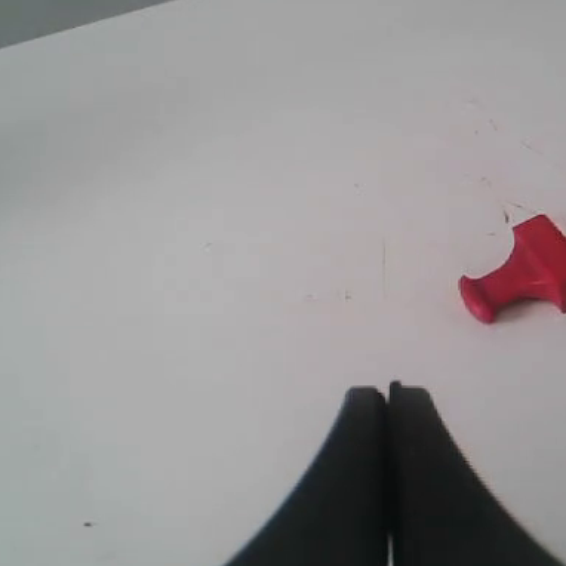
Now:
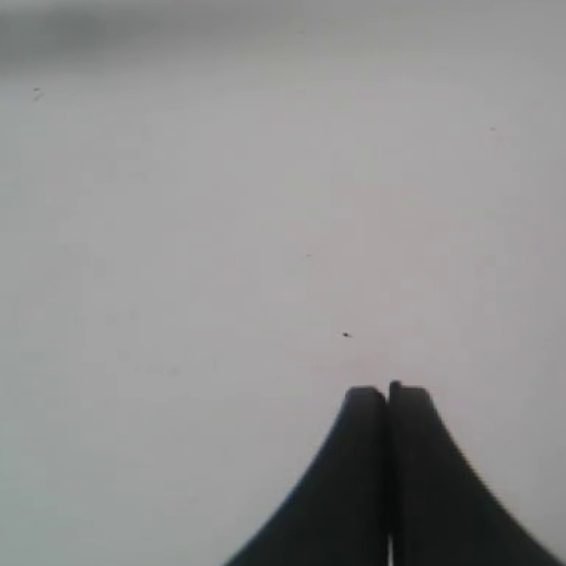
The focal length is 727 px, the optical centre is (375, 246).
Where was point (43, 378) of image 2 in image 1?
out of view
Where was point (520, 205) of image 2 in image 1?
[249, 314]
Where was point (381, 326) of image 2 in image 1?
[126, 495]
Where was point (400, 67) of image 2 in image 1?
[110, 202]
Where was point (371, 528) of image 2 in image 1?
on the gripper
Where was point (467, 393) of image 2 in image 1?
[224, 537]
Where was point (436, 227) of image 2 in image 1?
[169, 364]
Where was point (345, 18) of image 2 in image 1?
[45, 163]
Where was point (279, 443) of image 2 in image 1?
out of view
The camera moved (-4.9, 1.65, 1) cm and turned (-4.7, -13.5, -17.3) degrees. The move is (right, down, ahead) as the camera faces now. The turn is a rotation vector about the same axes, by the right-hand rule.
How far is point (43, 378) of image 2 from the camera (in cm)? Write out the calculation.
Match in image 1: out of view, so can't triangulate
Depth ≈ 27.6 cm
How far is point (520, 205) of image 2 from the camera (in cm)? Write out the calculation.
Match in image 1: (249, 314)
Lens distortion: small
With the camera's turn undone = (249, 314) rotated by (4.7, 13.5, 17.3) degrees = (414, 240)
Shift in x = 414 - 520 = -106 px
Pixels from centre = 414 - 375 = 39 px
Depth = (focal length · move right - pixels from centre · move ahead) / shift = (727 · (-4.9) - 39 · 1) / (-106) = (-3562.3 - 39) / (-106) = -3601.3 / (-106) = 34.0 cm
